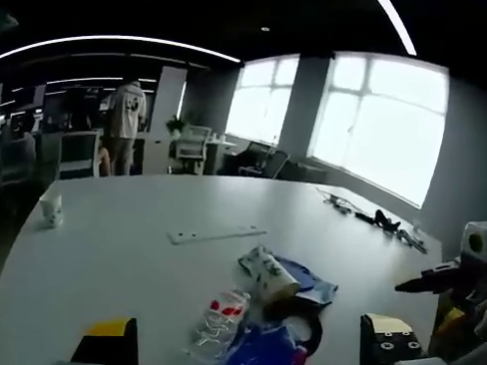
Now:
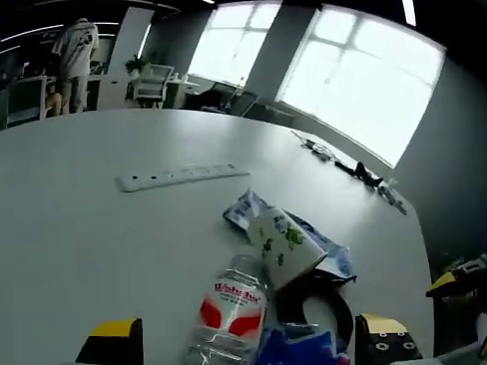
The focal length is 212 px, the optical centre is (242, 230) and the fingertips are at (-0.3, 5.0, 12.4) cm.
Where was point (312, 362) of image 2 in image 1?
[276, 348]
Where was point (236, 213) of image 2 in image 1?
[247, 260]
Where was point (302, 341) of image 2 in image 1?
[269, 332]
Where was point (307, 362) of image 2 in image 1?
[272, 347]
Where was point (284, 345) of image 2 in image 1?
[259, 335]
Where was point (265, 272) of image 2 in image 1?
[258, 296]
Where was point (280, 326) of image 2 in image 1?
[260, 324]
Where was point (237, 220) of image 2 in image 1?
[246, 264]
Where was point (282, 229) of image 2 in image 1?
[268, 267]
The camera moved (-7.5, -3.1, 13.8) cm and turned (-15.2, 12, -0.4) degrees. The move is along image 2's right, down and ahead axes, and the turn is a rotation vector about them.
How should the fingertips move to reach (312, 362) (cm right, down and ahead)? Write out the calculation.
In image 1: (276, 348)
Lens distortion: too large to triangulate
Depth by eye ≈ 14.9 cm
Right of the camera ≈ 6.1 cm
Down from the camera ≈ 11.4 cm
From the fingertips = (right, down, depth) − fingertips = (6.1, 11.4, 14.9) − (-0.3, 5.0, 12.4) = (6.4, 6.4, 2.5) cm
Would the fingertips close on that exact spot? no
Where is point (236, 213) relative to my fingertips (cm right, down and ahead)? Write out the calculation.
In image 1: (247, 260)
Lens distortion: small
Corrected for the turn = (247, 260) rotated by (15.2, -12, 0.4) degrees = (202, 203)
Shift in x = 202 − 236 = -34 px
Pixels from centre = 202 − 242 = -40 px
Depth = (focal length × move right − pixels from centre × move ahead) / shift = (212 × (-7.5) − (-40) × 13.8) / (-34) = (-1590 − (-552)) / (-34) = -1038 / (-34) = 30.5 cm
Right of the camera = (x − centre x) × depth / focal length = (236 − 242) × 30.5 / 212 = -0.9 cm
Down from the camera = (y − centre y) × depth / focal length = (213 − 230) × 30.5 / 212 = -2.4 cm
From the fingertips = (right, down, depth) − fingertips = (-0.9, -2.4, 30.5) − (-0.3, 5.0, 12.4) = (-0.6, -7.4, 18.1) cm
Would the fingertips close on that exact spot? no
